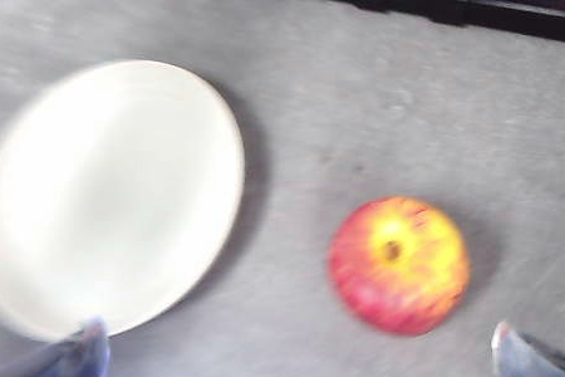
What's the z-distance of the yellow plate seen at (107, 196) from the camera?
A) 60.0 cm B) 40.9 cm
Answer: B
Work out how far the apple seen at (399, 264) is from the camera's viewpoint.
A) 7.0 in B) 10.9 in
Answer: B
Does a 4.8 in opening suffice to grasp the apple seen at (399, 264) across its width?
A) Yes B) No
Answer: A
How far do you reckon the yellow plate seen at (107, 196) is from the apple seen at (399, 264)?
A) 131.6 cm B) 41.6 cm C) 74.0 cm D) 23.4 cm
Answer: D
